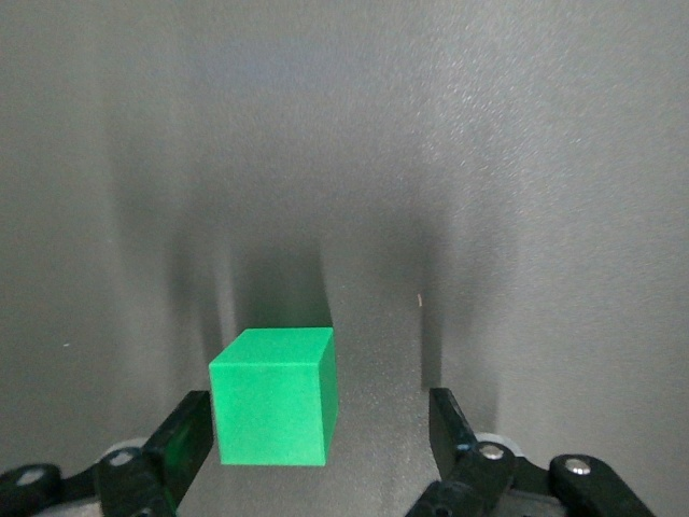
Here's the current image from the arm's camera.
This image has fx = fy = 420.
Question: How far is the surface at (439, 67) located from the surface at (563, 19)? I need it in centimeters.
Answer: 4.2

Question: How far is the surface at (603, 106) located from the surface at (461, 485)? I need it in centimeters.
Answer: 12.8

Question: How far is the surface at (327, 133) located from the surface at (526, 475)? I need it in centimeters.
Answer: 12.2

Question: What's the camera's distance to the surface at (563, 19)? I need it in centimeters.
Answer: 13.6

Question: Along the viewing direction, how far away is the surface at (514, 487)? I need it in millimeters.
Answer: 101

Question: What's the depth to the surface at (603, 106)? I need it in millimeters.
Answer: 140

